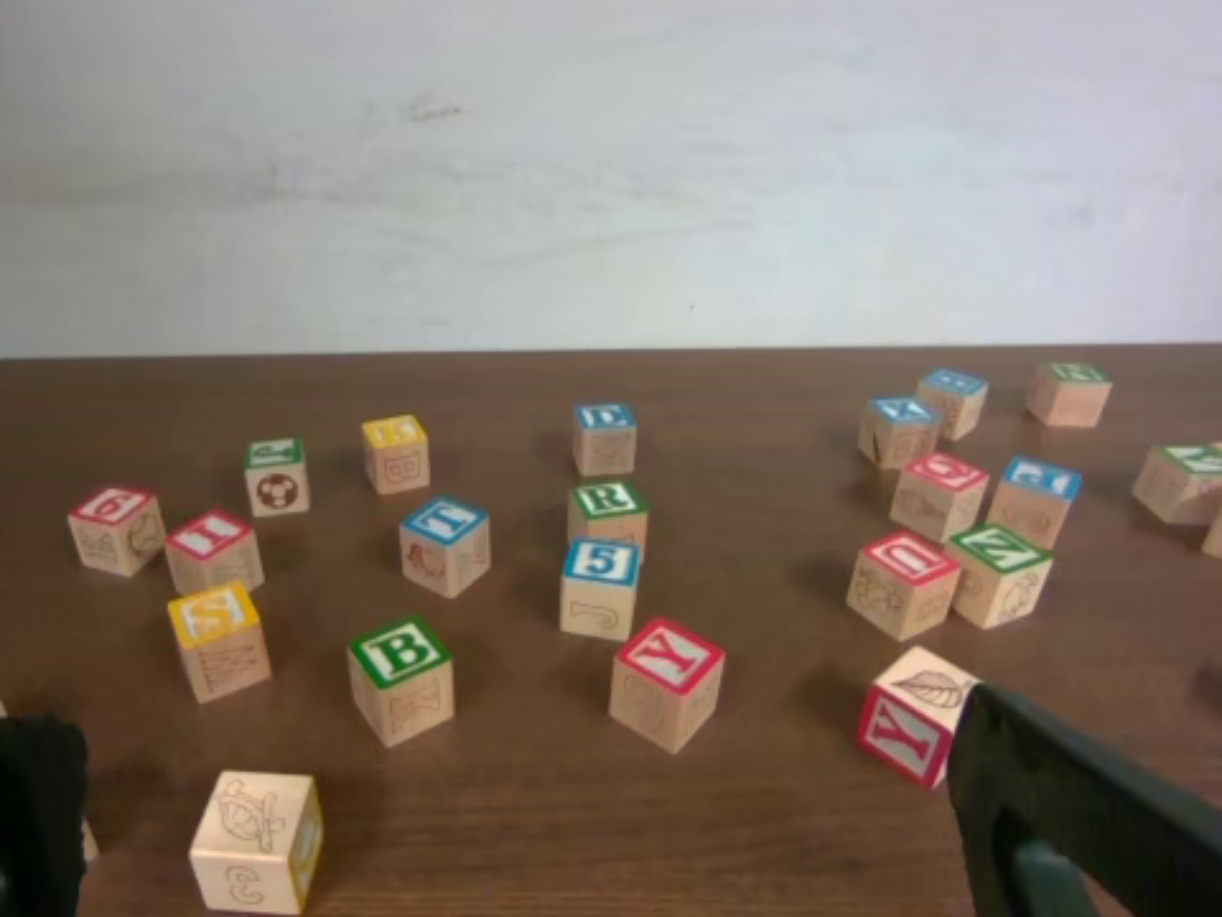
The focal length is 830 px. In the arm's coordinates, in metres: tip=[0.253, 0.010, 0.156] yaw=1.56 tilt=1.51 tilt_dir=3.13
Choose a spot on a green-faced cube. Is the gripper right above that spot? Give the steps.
Green-faced cube: at (398, 653)
Spot straight below the gripper: below the image
Gap right in the image ≈ -0.035 m
Gap up in the image ≈ 0.163 m
Image right, in the arm's axes = (cos(yaw), sin(yaw)) = (cos(1.56), sin(1.56)) = (0.011, 1.000)
Image up, in the arm's axes = (-sin(yaw), cos(yaw)) = (-1.000, 0.011)
Move = gap right × image right + gap up × image up = -0.035 × (0.011, 1.000) + 0.163 × (-1.000, 0.011) = (-0.163, -0.033) m
Goal = tip + move = (0.253, 0.010) + (-0.163, -0.033) = (0.090, -0.023) m
Length of the move = √((-0.163)² + (-0.033)²) = 0.166 m
Lined up (within 0.02 m)? 0.166 ≥ 0.02, so no
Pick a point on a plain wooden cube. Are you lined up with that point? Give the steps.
Plain wooden cube: at (255, 844)
Spot straight below the gripper: below the image
Gap right in the image ≈ -0.069 m
Gap up in the image ≈ 0.084 m
Image right, in the arm's axes = (cos(yaw), sin(yaw)) = (cos(1.56), sin(1.56)) = (0.011, 1.000)
Image up, in the arm's axes = (-sin(yaw), cos(yaw)) = (-1.000, 0.011)
Move = gap right × image right + gap up × image up = -0.069 × (0.011, 1.000) + 0.084 × (-1.000, 0.011) = (-0.085, -0.068) m
Goal = tip + move = (0.253, 0.010) + (-0.085, -0.068) = (0.168, -0.058) m
Length of the move = √((-0.085)² + (-0.068)²) = 0.109 m
Lined up (within 0.02 m)? 0.109 ≥ 0.02, so no
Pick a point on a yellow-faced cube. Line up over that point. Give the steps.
Yellow-faced cube: at (393, 436)
Spot straight below the gripper: below the image
Gap right in the image ≈ -0.055 m
Gap up in the image ≈ 0.327 m
Image right, in the arm's axes = (cos(yaw), sin(yaw)) = (cos(1.56), sin(1.56)) = (0.011, 1.000)
Image up, in the arm's axes = (-sin(yaw), cos(yaw)) = (-1.000, 0.011)
Move = gap right × image right + gap up × image up = -0.055 × (0.011, 1.000) + 0.327 × (-1.000, 0.011) = (-0.328, -0.051) m
Goal = tip + move = (0.253, 0.010) + (-0.328, -0.051) = (-0.075, -0.041) m
Length of the move = √((-0.328)² + (-0.051)²) = 0.332 m
Lined up before the move (within 0.02 m)? 0.332 ≥ 0.02, so no
